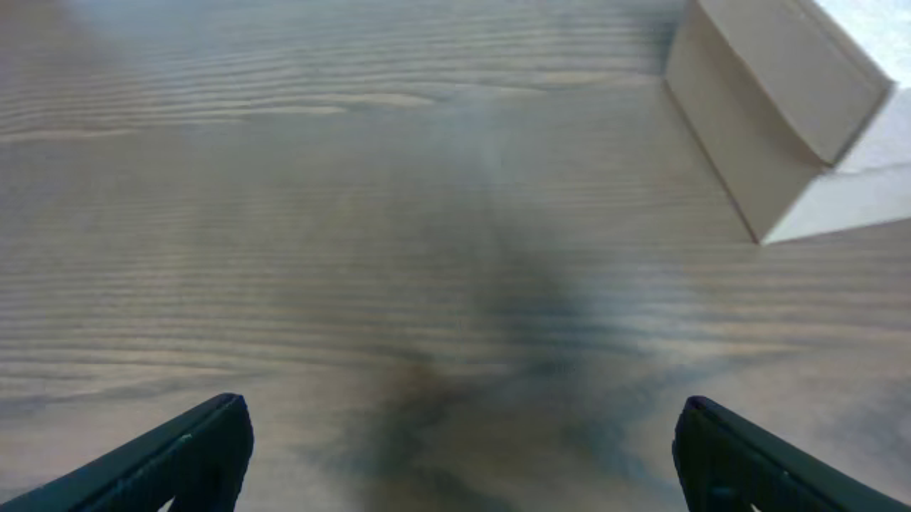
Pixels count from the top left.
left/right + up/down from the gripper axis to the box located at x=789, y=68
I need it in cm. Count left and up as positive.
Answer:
-13.4, 5.9
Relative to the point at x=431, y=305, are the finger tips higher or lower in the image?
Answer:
lower
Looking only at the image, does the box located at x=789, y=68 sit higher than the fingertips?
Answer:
yes
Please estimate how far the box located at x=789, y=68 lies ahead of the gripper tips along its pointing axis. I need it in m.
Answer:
0.129
